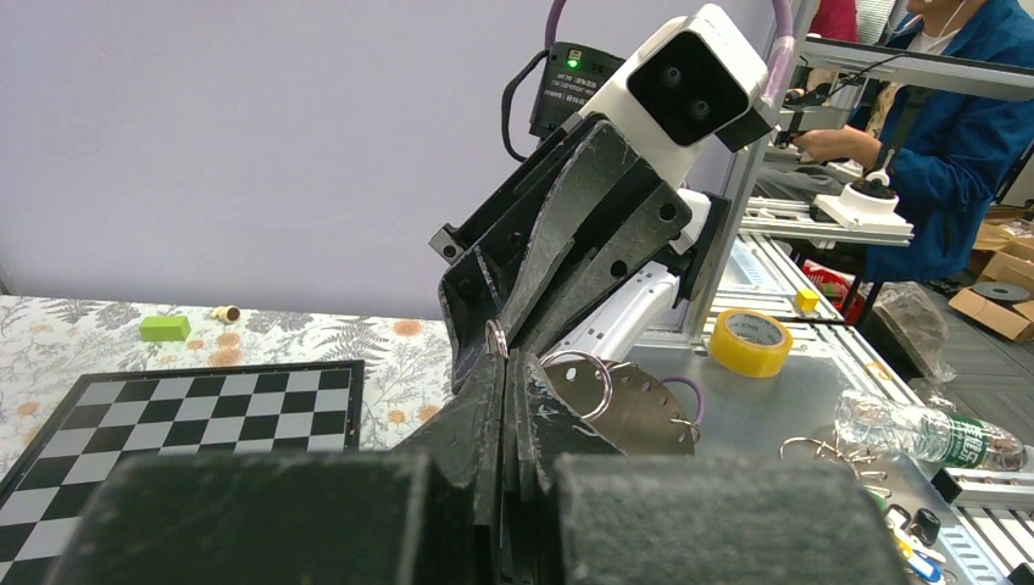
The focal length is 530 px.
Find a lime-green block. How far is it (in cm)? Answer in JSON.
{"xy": [160, 328], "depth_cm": 69.0}
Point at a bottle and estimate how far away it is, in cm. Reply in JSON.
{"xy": [949, 439], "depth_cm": 59.6}
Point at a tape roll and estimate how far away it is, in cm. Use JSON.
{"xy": [751, 340], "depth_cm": 75.6}
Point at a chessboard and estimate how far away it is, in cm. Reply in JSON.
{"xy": [260, 408], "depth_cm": 58.0}
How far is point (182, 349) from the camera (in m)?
0.679
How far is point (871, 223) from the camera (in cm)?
117.3
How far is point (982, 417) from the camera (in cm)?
197.8
